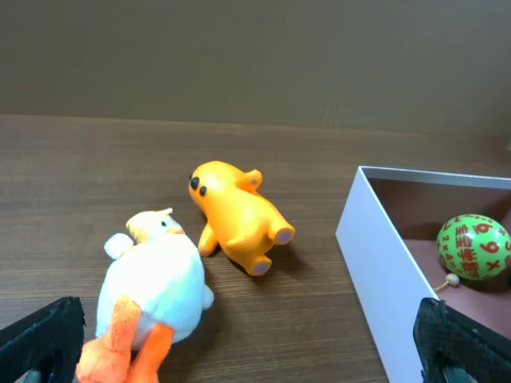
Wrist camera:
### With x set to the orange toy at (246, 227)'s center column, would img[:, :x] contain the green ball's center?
no

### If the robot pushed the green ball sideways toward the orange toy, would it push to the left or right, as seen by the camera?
left

